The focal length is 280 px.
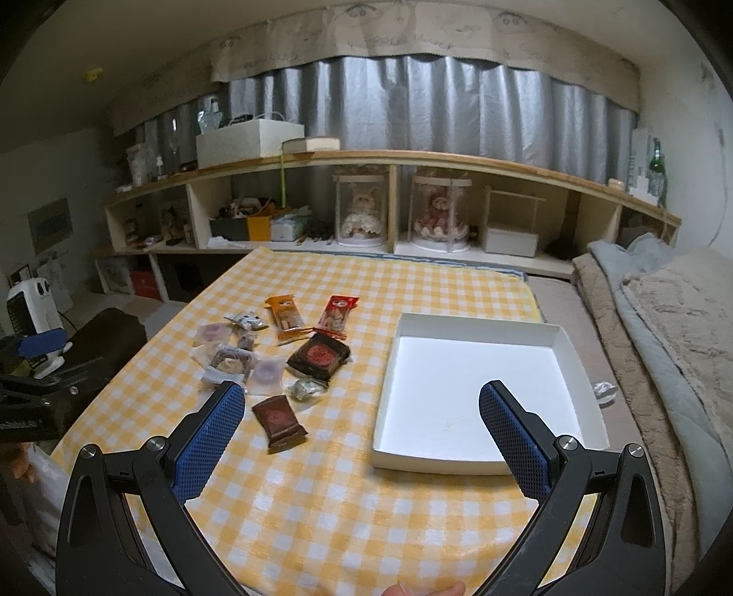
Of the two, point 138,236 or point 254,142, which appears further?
point 138,236

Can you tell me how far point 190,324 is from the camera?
49.9 cm

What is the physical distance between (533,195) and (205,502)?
3.643ft

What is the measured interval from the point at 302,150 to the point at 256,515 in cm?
77.0

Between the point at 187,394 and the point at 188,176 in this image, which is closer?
the point at 187,394

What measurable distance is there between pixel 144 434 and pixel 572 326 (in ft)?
2.849

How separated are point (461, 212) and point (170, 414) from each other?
859mm

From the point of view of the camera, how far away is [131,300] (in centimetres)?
113.4

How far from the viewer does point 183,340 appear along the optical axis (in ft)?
1.520

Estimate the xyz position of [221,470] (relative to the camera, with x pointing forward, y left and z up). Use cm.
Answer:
(28.4, 18.3, -22.1)

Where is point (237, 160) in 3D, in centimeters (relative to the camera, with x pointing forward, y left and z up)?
(69.5, 36.2, 41.3)

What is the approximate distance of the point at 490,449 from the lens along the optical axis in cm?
30.7

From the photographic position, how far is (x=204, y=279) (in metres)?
1.042

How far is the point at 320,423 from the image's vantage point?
1.176ft

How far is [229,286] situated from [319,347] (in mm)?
314

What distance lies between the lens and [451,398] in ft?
1.271

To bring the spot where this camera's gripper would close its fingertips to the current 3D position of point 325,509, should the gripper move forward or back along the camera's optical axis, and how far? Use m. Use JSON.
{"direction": "forward", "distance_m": 0.125}

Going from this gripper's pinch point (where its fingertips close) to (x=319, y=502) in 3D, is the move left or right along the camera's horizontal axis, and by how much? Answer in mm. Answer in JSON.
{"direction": "left", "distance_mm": 49}

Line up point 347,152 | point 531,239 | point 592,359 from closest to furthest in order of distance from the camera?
point 592,359
point 347,152
point 531,239

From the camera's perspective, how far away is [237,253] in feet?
2.834

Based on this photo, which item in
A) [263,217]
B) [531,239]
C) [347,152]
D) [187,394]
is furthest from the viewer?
[263,217]

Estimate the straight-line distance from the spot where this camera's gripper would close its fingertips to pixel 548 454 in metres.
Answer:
0.089

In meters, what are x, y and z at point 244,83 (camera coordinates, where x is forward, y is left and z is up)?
(0.861, 0.502, 0.936)

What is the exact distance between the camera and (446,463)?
267 mm

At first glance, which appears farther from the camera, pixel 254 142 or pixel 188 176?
pixel 188 176

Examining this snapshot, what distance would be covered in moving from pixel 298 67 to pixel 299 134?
13.23 inches

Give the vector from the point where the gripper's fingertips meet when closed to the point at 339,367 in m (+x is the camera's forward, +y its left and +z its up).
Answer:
(0.317, 0.036, -0.072)
